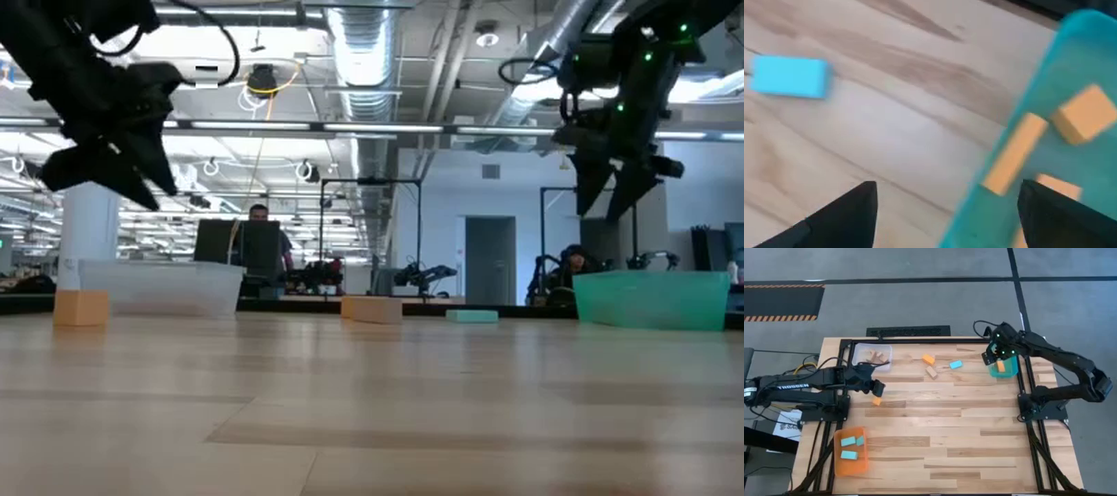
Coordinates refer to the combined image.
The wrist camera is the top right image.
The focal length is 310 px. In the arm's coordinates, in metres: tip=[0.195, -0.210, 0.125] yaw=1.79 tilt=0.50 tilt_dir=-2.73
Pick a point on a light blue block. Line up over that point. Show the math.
Light blue block: at (789, 76)
Going straight down, the gripper lands at: (951, 188)
Offset right in the picture ≈ -0.130 m
Offset up in the picture ≈ 0.089 m
Picture right, in the arm's axes = (cos(yaw), sin(yaw)) = (cos(1.79), sin(1.79)) = (-0.217, 0.976)
Picture up, in the arm's axes = (-sin(yaw), cos(yaw)) = (-0.976, -0.217)
Move = offset right × picture right + offset up × picture up = -0.130 × (-0.217, 0.976) + 0.089 × (-0.976, -0.217) = (-0.059, -0.146) m
Goal = tip + move = (0.195, -0.210) + (-0.059, -0.146) = (0.136, -0.356) m
Length of the move = √((-0.059)² + (-0.146)²) = 0.157 m
Lined up to begin with (within 0.02 m)? 0.157 ≥ 0.02, so no
